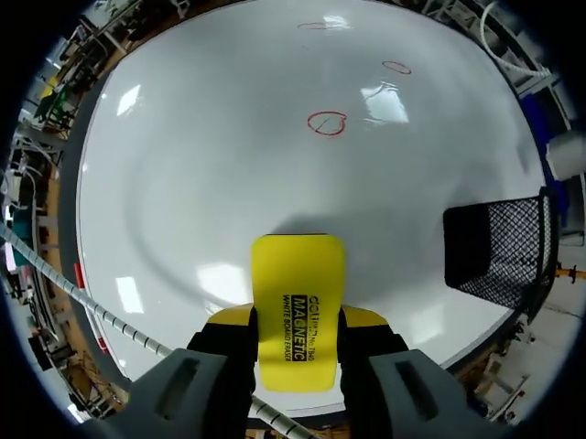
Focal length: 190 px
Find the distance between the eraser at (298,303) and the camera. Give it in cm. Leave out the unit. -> 9
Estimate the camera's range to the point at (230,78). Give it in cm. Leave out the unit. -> 14
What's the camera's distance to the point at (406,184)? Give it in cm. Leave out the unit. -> 13
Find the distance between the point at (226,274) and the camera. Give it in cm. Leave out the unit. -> 13
